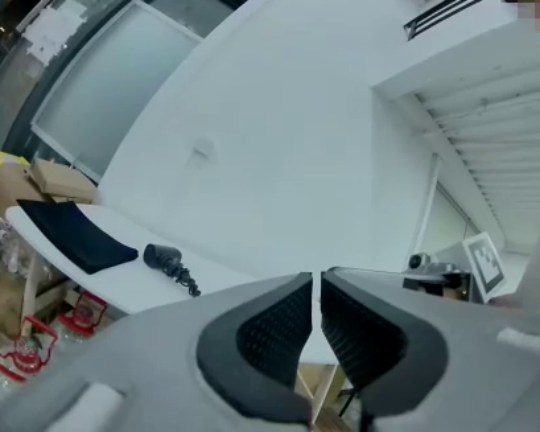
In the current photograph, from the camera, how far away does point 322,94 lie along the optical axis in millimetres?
1181

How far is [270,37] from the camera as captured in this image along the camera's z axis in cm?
101.3

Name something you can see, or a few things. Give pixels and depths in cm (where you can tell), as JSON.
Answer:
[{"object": "dryer", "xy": [164, 264], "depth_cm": 64.6}, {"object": "bag", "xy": [75, 235]}]

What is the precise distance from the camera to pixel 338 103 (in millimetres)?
1226

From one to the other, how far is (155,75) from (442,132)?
2.777m

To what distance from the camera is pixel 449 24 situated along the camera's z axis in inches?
23.51

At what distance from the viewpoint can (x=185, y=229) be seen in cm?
105.6

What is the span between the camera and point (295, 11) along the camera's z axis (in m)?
1.014

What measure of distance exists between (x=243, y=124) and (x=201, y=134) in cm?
23.6

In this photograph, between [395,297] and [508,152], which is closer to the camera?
[395,297]

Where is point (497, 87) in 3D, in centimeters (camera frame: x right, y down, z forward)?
(176.2, -95.8, 70.5)

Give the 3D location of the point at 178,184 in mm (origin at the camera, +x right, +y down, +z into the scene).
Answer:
(-471, -148, 1024)

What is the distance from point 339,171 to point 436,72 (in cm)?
103.2

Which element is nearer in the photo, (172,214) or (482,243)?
(482,243)

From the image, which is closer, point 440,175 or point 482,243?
point 482,243

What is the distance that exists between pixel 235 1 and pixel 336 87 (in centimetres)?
125.3

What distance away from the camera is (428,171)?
1.671 meters

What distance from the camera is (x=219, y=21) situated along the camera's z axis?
1.241 meters
